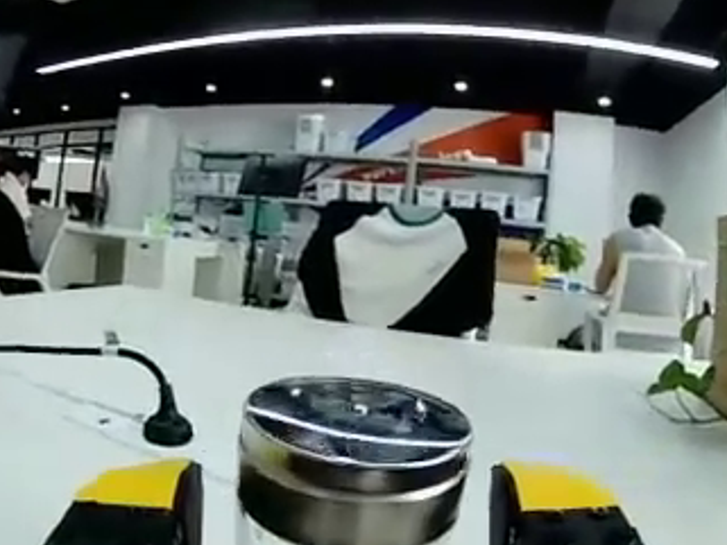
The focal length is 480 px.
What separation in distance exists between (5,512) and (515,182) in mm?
4893

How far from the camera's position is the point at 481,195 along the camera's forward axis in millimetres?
4671

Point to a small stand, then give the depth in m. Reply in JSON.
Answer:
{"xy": [164, 428], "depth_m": 0.303}

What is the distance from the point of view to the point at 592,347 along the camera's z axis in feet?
7.219

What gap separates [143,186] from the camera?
5022 mm

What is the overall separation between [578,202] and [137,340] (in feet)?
15.285

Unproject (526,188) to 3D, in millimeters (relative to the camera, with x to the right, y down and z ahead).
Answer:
(1653, -836, 4595)

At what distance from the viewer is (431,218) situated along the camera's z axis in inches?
39.91

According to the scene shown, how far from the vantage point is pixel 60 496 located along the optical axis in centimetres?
21.0

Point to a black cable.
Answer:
[14, 351]

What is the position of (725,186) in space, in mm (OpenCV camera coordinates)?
(2944, -658, 3011)

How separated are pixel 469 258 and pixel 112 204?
512.3 centimetres

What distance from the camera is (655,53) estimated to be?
2.808 m

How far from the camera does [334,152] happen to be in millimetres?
5107

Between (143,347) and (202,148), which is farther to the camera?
(202,148)

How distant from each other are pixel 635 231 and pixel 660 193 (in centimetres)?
282.6

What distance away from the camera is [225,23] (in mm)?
3913

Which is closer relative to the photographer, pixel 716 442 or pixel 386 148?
pixel 716 442

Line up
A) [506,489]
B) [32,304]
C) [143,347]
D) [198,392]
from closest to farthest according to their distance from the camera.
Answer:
[506,489] < [198,392] < [143,347] < [32,304]
